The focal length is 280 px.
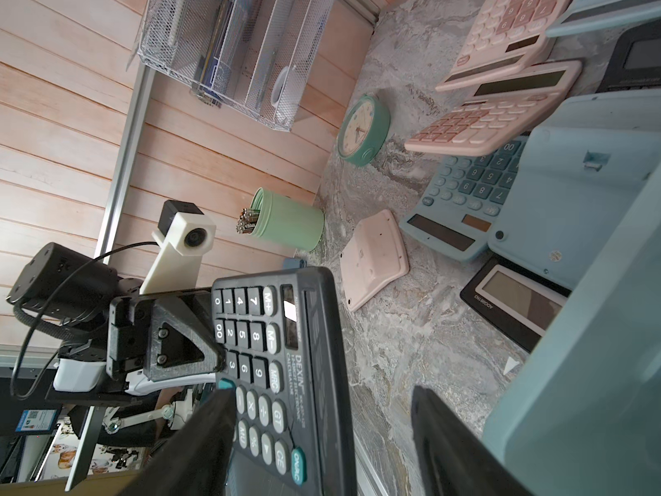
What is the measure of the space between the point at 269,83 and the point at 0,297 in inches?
29.27

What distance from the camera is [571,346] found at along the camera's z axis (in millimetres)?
129

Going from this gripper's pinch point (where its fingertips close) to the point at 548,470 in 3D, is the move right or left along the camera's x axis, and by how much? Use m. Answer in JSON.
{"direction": "right", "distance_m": 0.119}

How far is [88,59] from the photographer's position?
0.542 m

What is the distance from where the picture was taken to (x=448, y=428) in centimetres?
7.3

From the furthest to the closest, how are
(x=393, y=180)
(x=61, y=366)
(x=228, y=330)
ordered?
(x=393, y=180)
(x=61, y=366)
(x=228, y=330)

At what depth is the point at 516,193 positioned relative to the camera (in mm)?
266

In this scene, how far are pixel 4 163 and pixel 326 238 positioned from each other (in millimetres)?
666

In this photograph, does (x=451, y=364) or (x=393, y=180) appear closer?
(x=451, y=364)

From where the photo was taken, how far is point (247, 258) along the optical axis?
2.605ft

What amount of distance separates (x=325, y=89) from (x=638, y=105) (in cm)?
65.7

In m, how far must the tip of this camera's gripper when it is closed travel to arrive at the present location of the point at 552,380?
0.112

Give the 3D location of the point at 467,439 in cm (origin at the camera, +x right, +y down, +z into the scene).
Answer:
(3.3, 4.3, 6.9)

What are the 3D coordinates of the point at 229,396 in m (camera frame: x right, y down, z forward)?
(-0.033, 0.045, 0.090)

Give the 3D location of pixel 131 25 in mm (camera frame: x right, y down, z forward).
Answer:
(-408, -427, 555)

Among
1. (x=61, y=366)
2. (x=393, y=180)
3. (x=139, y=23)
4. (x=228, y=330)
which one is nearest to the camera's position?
(x=228, y=330)

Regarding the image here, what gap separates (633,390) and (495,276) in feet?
0.415

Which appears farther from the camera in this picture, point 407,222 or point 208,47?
point 208,47

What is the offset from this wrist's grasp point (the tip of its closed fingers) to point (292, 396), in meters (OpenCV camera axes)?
(-0.019, 0.025, 0.054)

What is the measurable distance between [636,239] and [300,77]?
2.093 ft

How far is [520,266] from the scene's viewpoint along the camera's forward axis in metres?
0.265

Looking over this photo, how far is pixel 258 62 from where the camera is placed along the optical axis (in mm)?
597

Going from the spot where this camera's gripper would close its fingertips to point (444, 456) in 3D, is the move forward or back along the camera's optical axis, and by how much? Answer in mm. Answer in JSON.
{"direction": "back", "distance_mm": 23}

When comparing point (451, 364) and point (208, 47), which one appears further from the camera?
point (208, 47)

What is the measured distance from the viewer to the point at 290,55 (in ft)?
2.043

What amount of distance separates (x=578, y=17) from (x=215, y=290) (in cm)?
39.7

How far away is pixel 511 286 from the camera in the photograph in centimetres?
26.3
